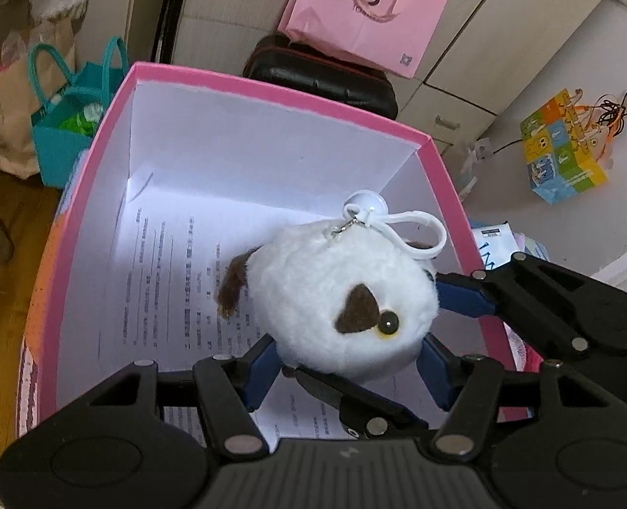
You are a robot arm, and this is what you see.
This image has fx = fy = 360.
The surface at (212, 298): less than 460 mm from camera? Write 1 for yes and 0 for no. 1
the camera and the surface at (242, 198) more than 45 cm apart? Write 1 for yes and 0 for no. 0
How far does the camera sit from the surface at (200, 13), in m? 0.695 m
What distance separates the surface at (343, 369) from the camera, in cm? 13.1 cm
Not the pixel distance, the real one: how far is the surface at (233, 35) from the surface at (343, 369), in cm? 89.0 cm
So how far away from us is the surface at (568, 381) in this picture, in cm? 7.5 cm
